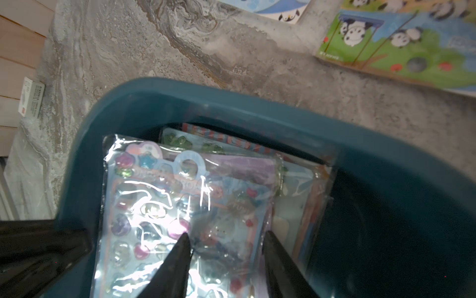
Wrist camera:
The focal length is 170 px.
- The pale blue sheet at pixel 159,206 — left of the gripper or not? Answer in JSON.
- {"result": true}
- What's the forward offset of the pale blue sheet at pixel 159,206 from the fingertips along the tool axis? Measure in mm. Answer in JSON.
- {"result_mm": 6}
